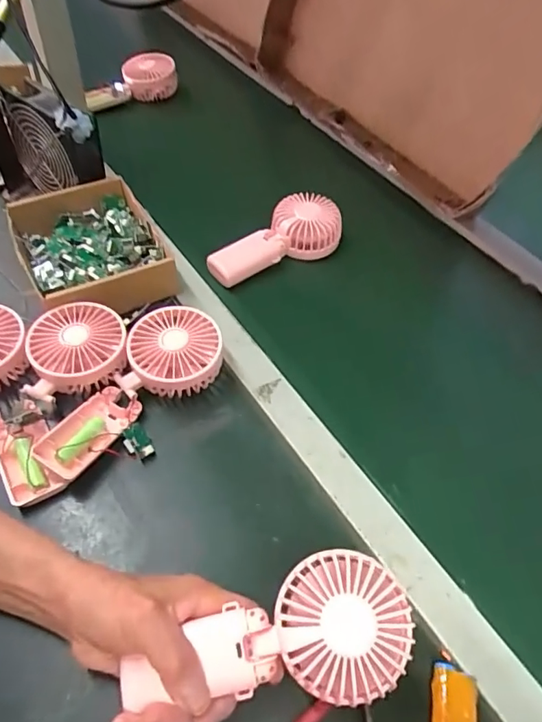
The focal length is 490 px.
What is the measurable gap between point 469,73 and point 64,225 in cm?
97.4

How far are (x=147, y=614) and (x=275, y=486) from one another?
15.6 centimetres

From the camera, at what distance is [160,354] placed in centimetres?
44.9

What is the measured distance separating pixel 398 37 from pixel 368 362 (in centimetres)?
67.7

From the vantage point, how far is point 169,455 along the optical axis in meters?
0.43

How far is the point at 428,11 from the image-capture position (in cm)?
84.5

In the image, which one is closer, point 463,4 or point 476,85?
point 463,4

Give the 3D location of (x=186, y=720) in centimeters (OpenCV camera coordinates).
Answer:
(-5.0, 21.3, 28.7)

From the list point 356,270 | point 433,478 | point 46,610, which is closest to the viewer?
point 46,610

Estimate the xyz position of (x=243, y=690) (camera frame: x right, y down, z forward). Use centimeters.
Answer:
(-1.7, 20.4, 30.1)

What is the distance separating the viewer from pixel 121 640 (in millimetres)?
290

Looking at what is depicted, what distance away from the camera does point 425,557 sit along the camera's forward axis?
392mm

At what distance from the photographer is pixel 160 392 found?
46.0 cm

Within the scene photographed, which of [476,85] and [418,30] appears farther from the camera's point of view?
[476,85]

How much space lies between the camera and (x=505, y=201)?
2.677ft

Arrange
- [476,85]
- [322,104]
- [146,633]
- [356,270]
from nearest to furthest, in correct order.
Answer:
[146,633]
[356,270]
[322,104]
[476,85]

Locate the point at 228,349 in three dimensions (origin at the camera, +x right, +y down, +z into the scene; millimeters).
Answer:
(-44, -12, 503)

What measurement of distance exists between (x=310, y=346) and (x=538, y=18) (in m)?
0.97

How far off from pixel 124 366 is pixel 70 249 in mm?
168

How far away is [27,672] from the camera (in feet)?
1.10

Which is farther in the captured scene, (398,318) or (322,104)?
(322,104)

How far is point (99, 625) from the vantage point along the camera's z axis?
11.66 inches

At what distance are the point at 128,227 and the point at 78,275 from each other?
0.09 meters
